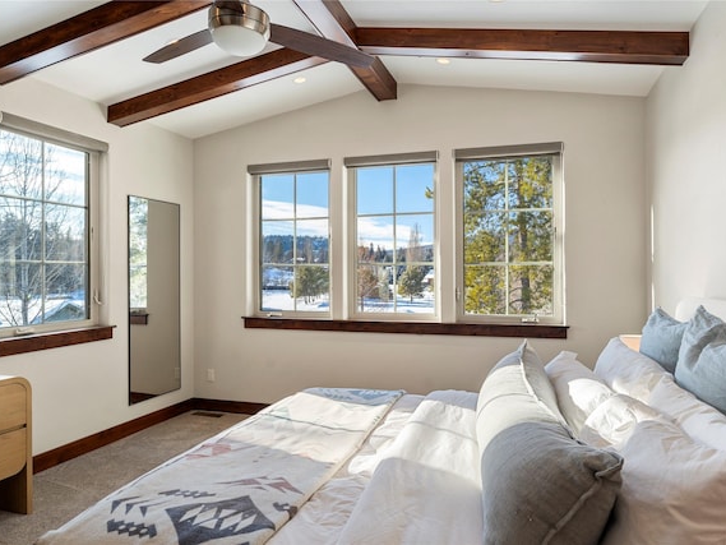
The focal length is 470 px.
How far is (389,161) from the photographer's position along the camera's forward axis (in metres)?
3.87

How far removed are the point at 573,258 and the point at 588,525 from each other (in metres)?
2.77

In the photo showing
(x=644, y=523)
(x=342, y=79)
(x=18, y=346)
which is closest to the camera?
(x=644, y=523)

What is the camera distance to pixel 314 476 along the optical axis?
1.56m

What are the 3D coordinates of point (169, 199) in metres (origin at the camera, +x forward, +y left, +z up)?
(4.17, 1.71, 0.64)

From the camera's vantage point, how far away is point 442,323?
12.0 feet

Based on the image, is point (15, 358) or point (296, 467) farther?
point (15, 358)

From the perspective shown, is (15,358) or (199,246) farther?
(199,246)

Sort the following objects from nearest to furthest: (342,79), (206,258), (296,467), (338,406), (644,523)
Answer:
(644,523) < (296,467) < (338,406) < (342,79) < (206,258)

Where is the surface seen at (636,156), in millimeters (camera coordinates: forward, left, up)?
(3254, -1925, 818)

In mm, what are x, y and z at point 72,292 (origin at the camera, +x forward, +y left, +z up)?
(3438, 2102, -147)

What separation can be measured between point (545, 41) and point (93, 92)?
9.98 ft

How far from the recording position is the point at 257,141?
14.0 ft

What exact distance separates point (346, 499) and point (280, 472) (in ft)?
0.92

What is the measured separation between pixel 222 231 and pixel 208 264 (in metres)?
0.34

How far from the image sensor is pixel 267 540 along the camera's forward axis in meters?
1.23

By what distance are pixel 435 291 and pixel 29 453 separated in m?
2.81

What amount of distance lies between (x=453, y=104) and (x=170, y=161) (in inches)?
98.5

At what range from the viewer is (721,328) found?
5.03 ft

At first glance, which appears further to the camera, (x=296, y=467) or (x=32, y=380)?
(x=32, y=380)

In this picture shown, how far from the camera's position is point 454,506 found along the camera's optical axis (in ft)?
4.02

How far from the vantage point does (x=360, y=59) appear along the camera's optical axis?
7.51 ft

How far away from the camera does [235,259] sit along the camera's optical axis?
4326 millimetres
